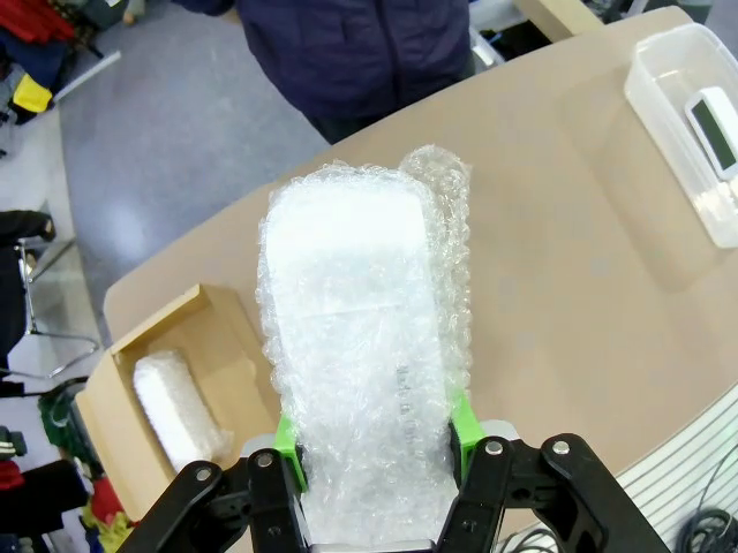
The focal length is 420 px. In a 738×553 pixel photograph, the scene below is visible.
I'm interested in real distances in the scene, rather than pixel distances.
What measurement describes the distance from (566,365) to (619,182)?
26.7cm

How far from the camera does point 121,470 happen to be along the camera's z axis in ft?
1.75

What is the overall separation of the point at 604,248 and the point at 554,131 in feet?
0.59

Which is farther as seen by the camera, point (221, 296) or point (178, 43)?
point (178, 43)

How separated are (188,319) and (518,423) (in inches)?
18.96

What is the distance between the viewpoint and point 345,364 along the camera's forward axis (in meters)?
0.12

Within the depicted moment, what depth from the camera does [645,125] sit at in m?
0.51

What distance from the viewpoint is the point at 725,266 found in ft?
1.54

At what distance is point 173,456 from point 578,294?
57.3 centimetres

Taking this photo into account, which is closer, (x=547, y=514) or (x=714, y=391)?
(x=547, y=514)

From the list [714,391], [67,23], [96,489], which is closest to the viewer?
[714,391]

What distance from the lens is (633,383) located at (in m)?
0.48

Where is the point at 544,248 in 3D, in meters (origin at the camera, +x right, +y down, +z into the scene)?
(0.224, -0.047, 0.518)

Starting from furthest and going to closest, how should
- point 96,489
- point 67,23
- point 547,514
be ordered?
point 67,23, point 96,489, point 547,514

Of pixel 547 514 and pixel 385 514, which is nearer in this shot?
pixel 547 514

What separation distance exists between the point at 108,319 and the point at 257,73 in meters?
1.46

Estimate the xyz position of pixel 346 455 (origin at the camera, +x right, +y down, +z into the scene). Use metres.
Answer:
(-0.008, 0.053, 0.122)

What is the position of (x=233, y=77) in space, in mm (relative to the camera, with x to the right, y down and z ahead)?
(-639, -942, 1687)

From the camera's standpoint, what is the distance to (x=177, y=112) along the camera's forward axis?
171.0 centimetres

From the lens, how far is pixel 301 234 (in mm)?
112

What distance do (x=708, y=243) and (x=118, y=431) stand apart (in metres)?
0.92

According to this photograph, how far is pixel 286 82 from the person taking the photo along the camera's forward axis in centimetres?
63.5

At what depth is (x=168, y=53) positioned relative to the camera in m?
1.78
